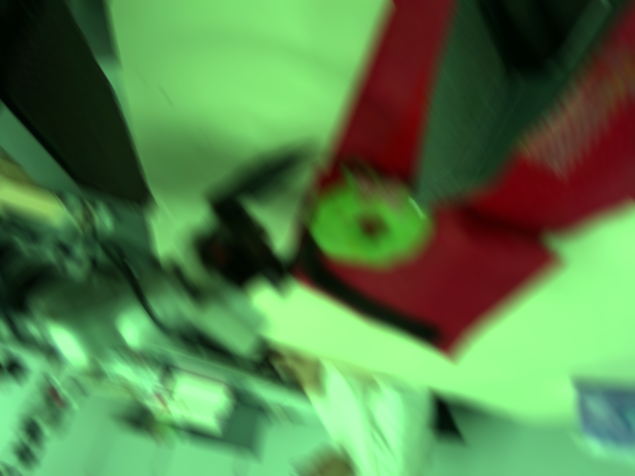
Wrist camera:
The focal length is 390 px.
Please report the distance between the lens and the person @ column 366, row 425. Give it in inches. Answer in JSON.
{"value_in": 38.1}

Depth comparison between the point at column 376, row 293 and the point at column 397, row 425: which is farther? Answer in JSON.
{"value": "point at column 397, row 425"}

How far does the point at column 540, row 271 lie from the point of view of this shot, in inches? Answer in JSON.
{"value_in": 10.4}

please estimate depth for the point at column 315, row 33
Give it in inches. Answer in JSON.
{"value_in": 7.5}

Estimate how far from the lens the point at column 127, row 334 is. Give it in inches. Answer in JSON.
{"value_in": 11.7}

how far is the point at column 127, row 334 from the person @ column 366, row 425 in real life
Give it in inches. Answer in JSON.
{"value_in": 32.5}

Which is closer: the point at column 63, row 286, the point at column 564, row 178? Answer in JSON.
{"value": "point at column 564, row 178"}

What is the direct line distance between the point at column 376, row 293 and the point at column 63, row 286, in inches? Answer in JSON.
{"value_in": 9.9}

